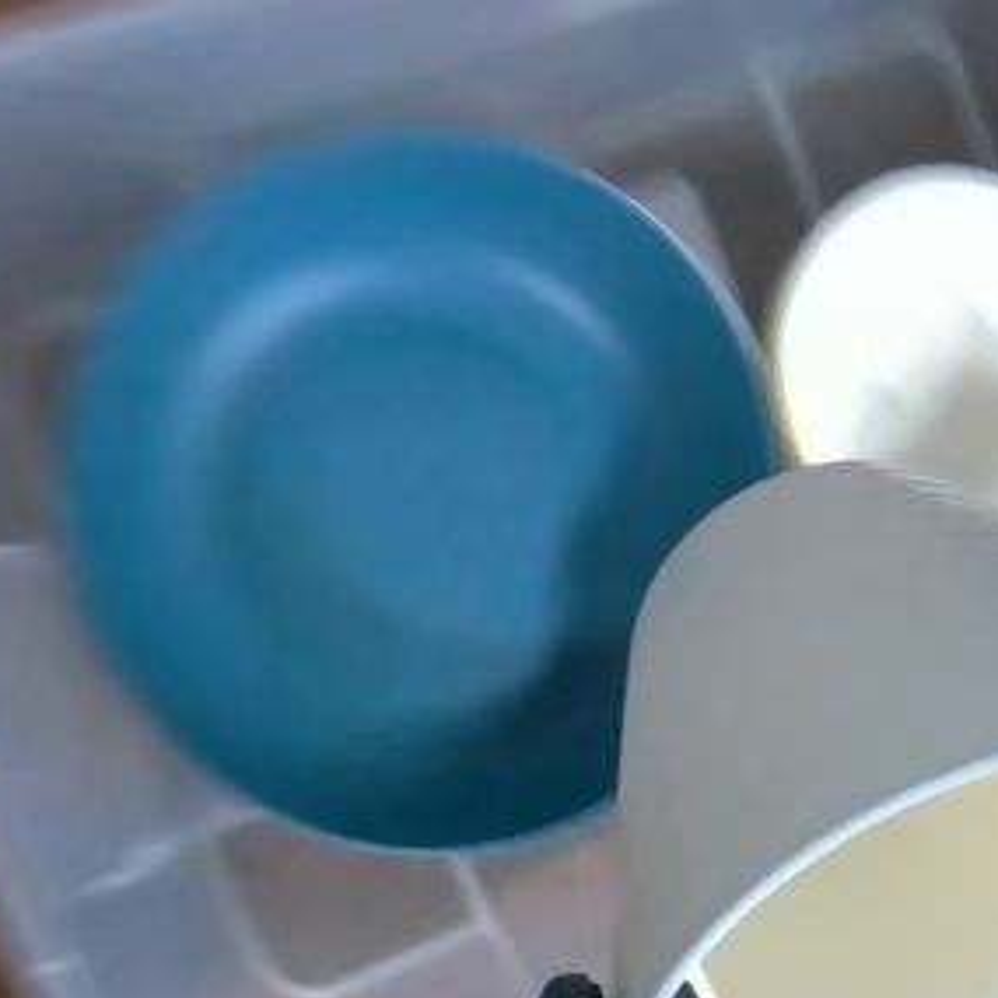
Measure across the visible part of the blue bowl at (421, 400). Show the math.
Actual size ≈ 19.8 cm
Edges: (240, 784), (560, 165)
Size in pixels = √((560 − 240)² + (784 − 165)²) = 697 px
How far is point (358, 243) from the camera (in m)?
0.338
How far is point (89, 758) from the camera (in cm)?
28.4
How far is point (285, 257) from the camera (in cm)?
32.9
